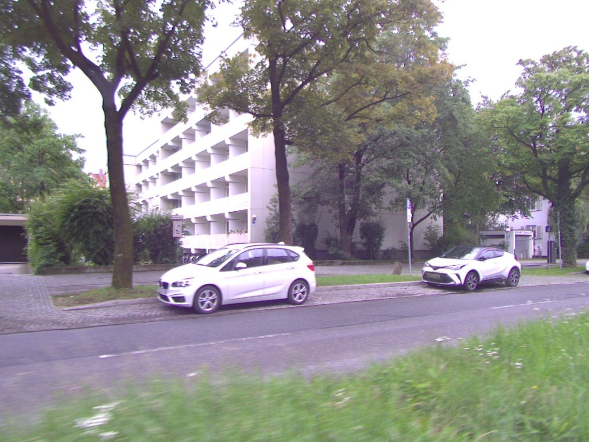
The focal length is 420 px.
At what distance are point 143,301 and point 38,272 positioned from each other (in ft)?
26.4

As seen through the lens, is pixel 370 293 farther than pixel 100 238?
No

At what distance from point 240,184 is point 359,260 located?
1072cm

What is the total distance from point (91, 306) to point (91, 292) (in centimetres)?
119

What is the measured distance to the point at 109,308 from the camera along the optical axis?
9502 mm

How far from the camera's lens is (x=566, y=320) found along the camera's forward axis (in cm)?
510

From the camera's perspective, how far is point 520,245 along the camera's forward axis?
44.1m

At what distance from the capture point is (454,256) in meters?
15.7

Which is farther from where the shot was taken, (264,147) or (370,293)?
(264,147)

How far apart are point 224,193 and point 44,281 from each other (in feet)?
70.1

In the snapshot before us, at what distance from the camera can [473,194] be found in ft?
93.6

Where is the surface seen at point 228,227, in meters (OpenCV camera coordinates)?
(-4.84, 0.47, 30.39)

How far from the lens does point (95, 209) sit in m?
18.0

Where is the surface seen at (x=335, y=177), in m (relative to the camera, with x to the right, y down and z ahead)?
(2.44, -2.59, 26.28)

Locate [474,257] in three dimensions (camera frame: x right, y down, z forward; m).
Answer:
(6.47, 1.27, 15.79)

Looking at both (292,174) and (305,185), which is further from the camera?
(292,174)

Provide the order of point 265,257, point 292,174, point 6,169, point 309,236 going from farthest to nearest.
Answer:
1. point 6,169
2. point 292,174
3. point 309,236
4. point 265,257

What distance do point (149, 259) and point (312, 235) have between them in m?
11.3

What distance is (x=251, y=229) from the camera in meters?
27.5

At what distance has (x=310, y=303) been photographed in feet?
36.9

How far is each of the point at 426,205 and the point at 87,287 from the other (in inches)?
930

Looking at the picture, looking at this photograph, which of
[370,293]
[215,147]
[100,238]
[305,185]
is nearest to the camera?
[370,293]

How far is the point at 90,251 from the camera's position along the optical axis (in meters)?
18.2
